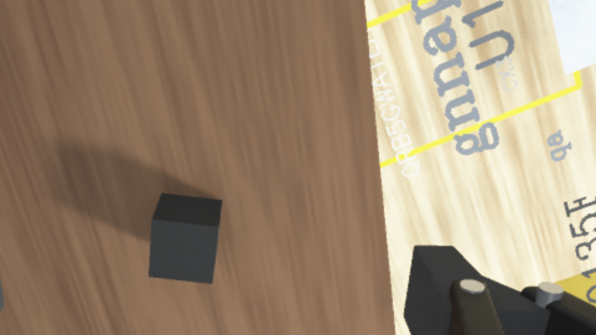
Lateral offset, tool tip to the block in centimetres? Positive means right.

-1.8

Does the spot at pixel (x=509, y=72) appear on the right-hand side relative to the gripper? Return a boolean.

True

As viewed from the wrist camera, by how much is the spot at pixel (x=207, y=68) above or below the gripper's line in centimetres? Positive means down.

-2.3

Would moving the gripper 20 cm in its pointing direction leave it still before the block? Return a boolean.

False

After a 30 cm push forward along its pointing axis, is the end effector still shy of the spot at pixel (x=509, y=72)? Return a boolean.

False

